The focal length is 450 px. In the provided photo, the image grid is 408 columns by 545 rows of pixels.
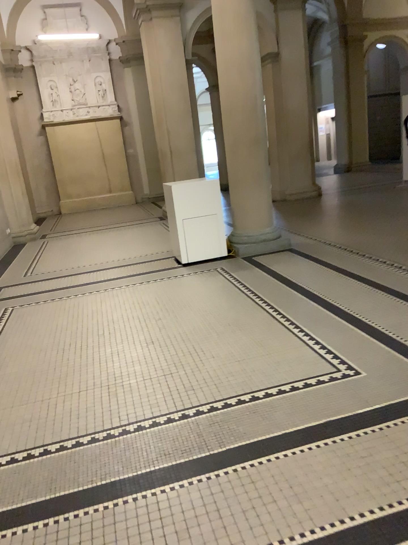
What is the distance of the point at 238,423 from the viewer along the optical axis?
2.30m

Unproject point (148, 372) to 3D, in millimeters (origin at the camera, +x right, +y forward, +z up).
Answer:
(-366, 2963, -662)

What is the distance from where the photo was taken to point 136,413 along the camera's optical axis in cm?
251

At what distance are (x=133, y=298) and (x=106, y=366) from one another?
1.53 metres

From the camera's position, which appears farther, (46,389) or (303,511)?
(46,389)

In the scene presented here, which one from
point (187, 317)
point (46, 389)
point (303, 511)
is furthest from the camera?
point (187, 317)

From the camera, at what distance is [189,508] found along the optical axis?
1.79 metres

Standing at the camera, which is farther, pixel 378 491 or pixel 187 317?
pixel 187 317

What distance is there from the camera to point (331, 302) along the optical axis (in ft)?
12.3

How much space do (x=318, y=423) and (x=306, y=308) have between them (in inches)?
62.5

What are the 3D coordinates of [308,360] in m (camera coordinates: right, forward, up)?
(0.65, 2.85, -0.56)

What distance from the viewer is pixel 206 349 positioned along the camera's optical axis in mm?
3205

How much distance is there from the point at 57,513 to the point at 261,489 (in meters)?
0.84

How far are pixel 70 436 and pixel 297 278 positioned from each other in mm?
2780

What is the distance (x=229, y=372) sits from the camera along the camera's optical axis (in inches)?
111

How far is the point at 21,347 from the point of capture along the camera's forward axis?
3.67 m

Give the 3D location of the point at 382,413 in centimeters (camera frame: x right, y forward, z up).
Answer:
(87, 221, -69)

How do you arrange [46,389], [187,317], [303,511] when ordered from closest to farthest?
[303,511]
[46,389]
[187,317]

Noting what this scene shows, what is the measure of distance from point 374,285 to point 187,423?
241cm

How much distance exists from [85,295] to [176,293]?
3.55ft

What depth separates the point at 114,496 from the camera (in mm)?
1913

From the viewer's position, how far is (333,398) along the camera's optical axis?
2400 mm

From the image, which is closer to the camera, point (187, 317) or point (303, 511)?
point (303, 511)
